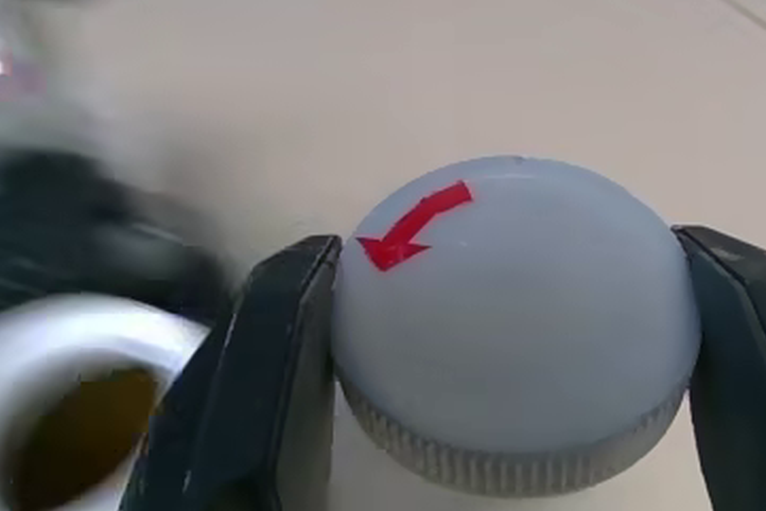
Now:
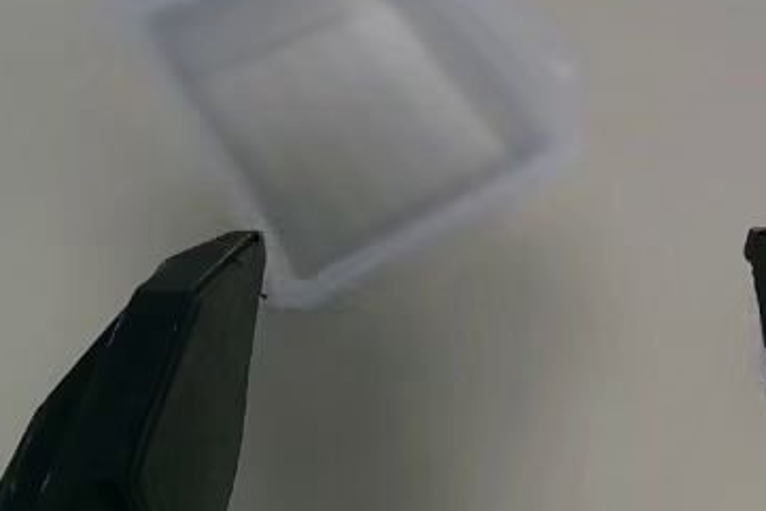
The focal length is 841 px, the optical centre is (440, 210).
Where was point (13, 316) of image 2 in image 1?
out of view
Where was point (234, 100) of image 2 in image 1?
out of view
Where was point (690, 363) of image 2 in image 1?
out of view
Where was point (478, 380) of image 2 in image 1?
out of view
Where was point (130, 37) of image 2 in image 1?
out of view
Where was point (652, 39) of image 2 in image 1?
out of view
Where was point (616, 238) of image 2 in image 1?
out of view
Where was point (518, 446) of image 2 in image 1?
out of view
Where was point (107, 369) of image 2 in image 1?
on the gripper
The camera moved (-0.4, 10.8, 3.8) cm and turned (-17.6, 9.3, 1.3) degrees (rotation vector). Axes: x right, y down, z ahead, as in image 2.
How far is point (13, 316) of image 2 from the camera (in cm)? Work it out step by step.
Match in image 1: out of view, so can't triangulate
Depth ~ 23.3 cm
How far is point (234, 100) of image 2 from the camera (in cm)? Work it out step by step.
Match in image 1: out of view, so can't triangulate
Depth ~ 27.7 cm
